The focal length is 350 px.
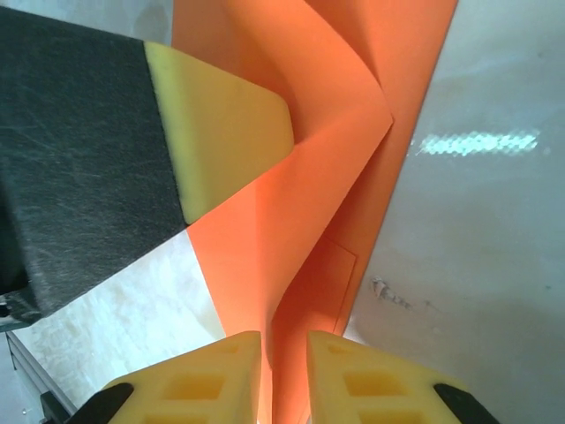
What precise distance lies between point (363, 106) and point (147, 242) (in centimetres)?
5.7

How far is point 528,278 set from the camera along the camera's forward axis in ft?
0.22

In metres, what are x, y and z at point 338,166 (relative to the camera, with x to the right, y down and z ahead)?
(0.014, -0.013, 0.090)

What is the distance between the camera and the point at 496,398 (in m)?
0.08

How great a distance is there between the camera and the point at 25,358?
46.8 cm

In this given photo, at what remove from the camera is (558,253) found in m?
0.06

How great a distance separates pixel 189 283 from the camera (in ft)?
0.50

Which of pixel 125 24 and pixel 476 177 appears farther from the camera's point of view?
pixel 125 24

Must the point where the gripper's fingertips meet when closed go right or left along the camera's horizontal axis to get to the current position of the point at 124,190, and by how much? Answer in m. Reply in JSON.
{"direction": "left", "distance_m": 0.028}

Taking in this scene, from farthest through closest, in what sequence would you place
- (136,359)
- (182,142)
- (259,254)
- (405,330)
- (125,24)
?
(136,359)
(125,24)
(259,254)
(405,330)
(182,142)

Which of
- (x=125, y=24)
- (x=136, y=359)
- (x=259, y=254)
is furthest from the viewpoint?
(x=136, y=359)

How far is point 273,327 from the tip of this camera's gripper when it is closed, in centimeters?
2.4

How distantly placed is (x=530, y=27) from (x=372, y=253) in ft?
0.18

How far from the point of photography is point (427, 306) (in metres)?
0.08

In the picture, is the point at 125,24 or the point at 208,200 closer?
the point at 208,200

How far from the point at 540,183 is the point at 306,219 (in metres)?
0.06

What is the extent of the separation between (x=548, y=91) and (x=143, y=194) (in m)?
0.07

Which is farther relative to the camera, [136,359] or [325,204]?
[136,359]

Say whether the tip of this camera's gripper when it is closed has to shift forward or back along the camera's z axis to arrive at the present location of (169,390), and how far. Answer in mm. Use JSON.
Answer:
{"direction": "back", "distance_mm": 28}

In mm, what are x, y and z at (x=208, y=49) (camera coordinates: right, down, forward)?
(-24, -54, 113)

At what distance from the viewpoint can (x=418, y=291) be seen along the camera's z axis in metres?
0.08

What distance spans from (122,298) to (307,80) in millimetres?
176

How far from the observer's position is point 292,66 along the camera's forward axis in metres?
0.09

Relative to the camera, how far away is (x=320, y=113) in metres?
0.09

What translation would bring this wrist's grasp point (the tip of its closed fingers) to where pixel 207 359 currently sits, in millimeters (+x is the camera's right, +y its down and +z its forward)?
(-17, -5, -21)

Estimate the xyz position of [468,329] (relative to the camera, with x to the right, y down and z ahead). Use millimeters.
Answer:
(42, 26, 77)

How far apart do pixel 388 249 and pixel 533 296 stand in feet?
0.10
